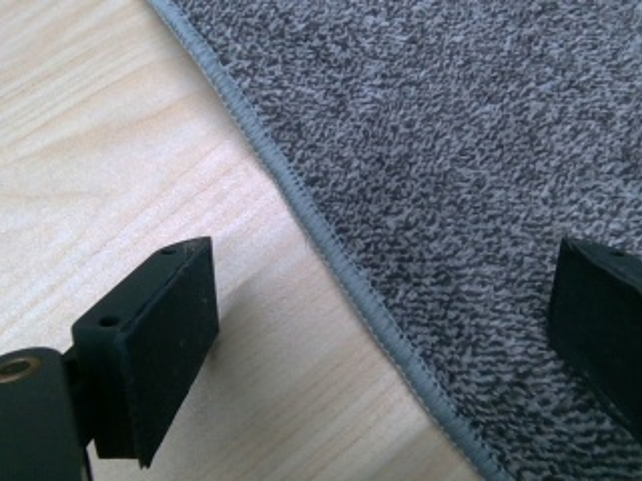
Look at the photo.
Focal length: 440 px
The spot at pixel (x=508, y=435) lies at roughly 8 cm from the camera.
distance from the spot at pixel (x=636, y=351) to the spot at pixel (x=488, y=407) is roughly 3 cm
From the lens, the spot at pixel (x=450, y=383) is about 8 cm away.
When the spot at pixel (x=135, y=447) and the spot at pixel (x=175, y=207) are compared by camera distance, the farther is the spot at pixel (x=175, y=207).
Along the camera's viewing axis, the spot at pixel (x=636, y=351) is 7 cm out.
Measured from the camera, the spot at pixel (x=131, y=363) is 6 cm away.
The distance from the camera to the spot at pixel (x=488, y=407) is 8 cm.
